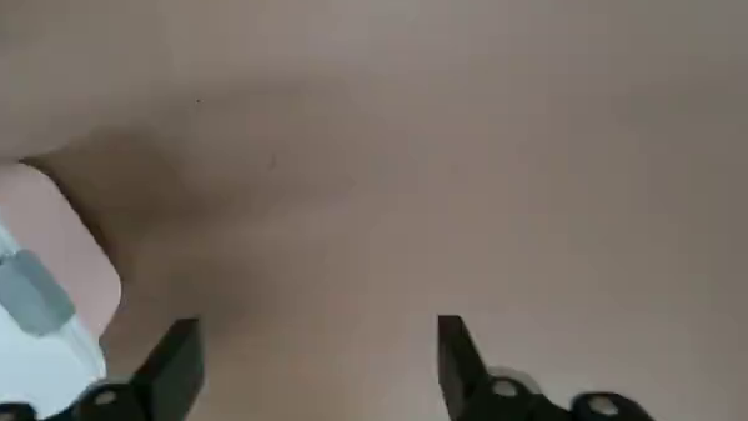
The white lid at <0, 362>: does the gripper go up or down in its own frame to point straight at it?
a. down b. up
a.
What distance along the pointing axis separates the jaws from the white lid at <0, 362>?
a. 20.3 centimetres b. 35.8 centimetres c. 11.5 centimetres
a.
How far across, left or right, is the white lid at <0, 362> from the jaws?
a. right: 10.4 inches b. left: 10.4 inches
b.
